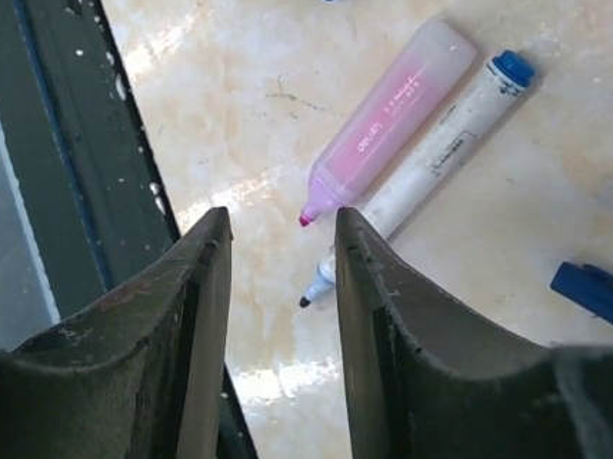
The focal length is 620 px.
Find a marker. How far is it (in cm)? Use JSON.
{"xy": [495, 89], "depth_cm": 20.8}
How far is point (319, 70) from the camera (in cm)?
26.4
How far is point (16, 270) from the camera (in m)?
0.405
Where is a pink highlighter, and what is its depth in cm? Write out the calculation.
Pixel: (436, 57)
Edges: (357, 110), (402, 146)
Apparent size = sqrt((402 - 357)^2 + (146 - 110)^2) = 58 px
Actual size ≈ 2.2 cm
Depth = focal length * actual size / apparent size = 620 * 2.2 / 58 = 23.5 cm
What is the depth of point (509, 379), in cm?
4.2
